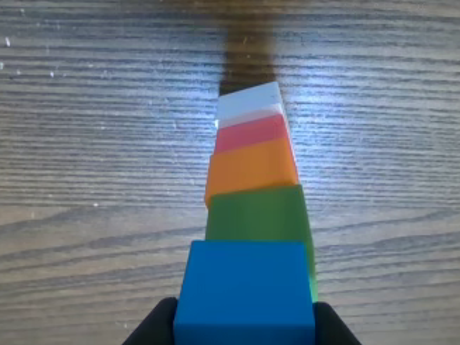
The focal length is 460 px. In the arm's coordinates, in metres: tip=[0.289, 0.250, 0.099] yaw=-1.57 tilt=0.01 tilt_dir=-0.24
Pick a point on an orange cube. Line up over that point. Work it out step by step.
Orange cube: at (265, 162)
Going straight down, the gripper lands at: (249, 323)
Error right in the image ≈ 0.004 m
Error up in the image ≈ 0.012 m
Image right, in the arm's axes = (cos(yaw), sin(yaw)) = (cos(-1.57), sin(-1.57)) = (0.001, -1.000)
Image up, in the arm's axes = (-sin(yaw), cos(yaw)) = (1.000, 0.001)
Move = error right * image right + error up * image up = 0.004 * (0.001, -1.000) + 0.012 * (1.000, 0.001) = (0.012, -0.004) m
New position = tip + move = (0.289, 0.250) + (0.012, -0.004) = (0.301, 0.246) m
Distance to move = sqrt(0.012^2 + (-0.004)^2) = 0.013 m
Lined up to begin with (within 0.02 m)? 0.013 < 0.02, so yes
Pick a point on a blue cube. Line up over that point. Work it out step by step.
Blue cube: at (245, 325)
Going straight down, the gripper lands at: (249, 323)
Error right in the image ≈ 0.000 m
Error up in the image ≈ 0.015 m
Image right, in the arm's axes = (cos(yaw), sin(yaw)) = (cos(-1.57), sin(-1.57)) = (0.001, -1.000)
Image up, in the arm's axes = (-sin(yaw), cos(yaw)) = (1.000, 0.001)
Move = error right * image right + error up * image up = 0.000 * (0.001, -1.000) + 0.015 * (1.000, 0.001) = (0.015, 0.000) m
New position = tip + move = (0.289, 0.250) + (0.015, 0.000) = (0.304, 0.250) m
Distance to move = sqrt(0.015^2 + 0.000^2) = 0.015 m
Lined up to begin with (within 0.02 m)? 0.015 < 0.02, so yes
